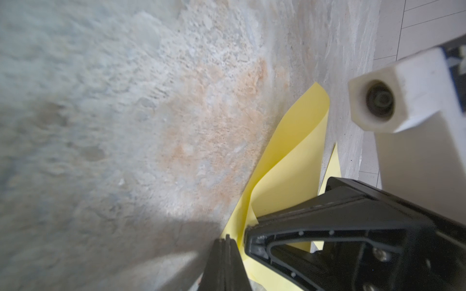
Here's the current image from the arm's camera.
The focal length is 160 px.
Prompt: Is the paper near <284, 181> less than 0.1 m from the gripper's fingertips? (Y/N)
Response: Y.

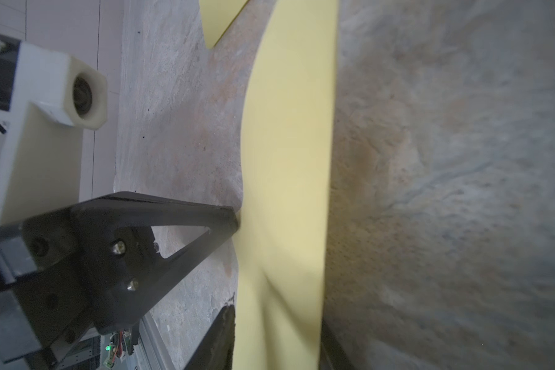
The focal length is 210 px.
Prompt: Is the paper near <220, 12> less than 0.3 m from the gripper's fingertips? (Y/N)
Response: Y.

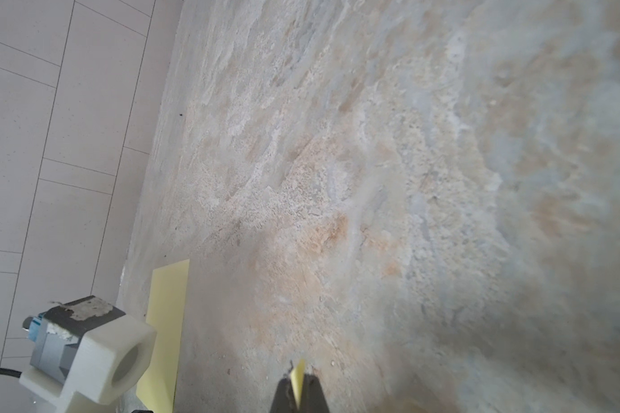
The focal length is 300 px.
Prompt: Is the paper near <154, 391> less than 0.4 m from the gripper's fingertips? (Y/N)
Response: Y.

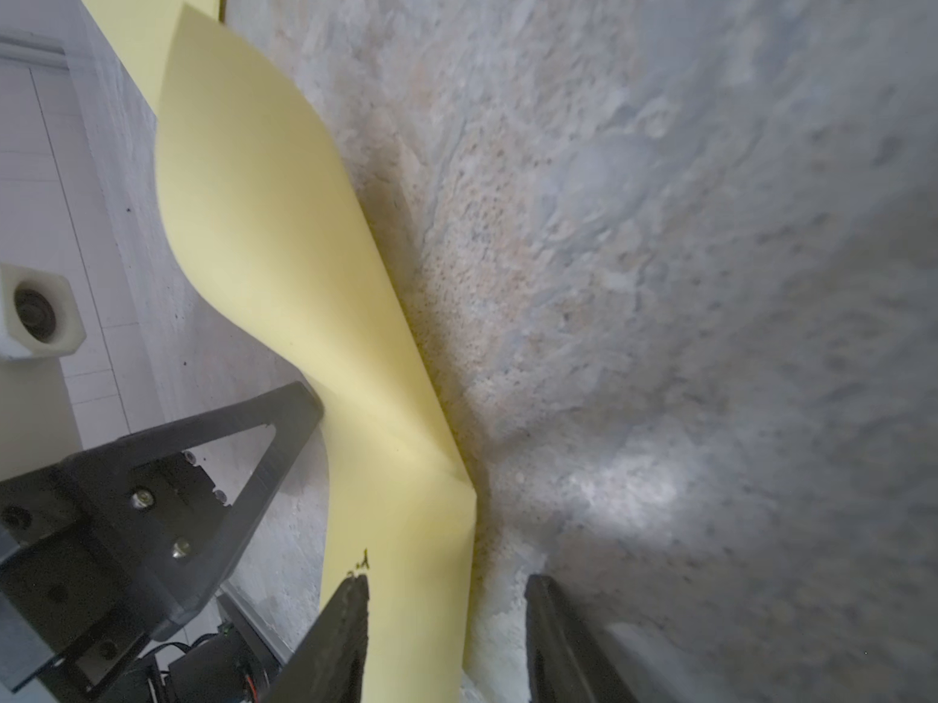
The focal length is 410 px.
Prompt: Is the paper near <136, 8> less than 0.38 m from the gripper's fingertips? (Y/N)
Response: Y.

